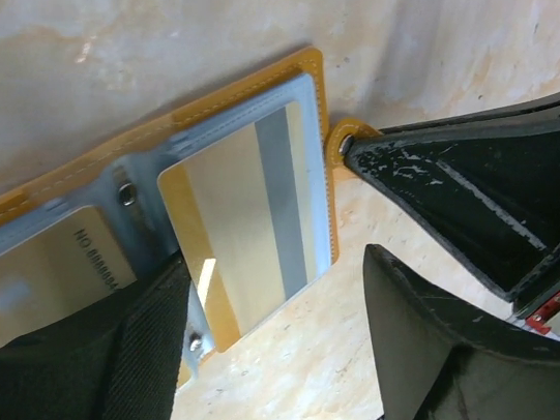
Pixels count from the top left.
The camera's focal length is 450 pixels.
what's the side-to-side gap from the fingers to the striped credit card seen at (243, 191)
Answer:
1.2 centimetres to the left.
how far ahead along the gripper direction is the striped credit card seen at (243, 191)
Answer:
1.9 centimetres.
